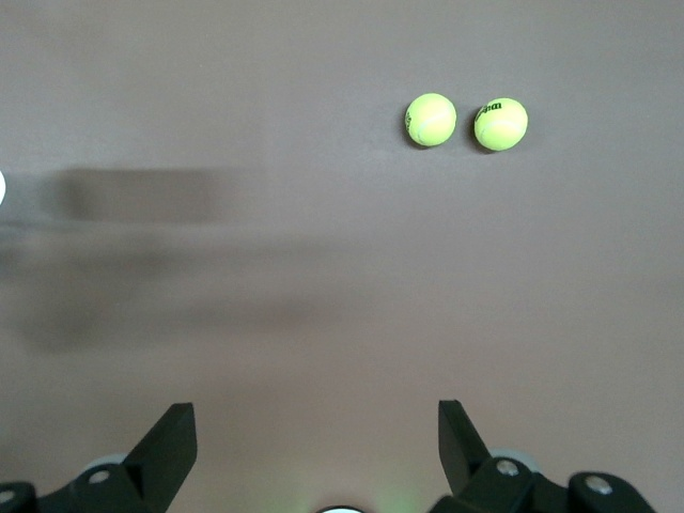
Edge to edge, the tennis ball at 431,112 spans 6.6 centimetres.
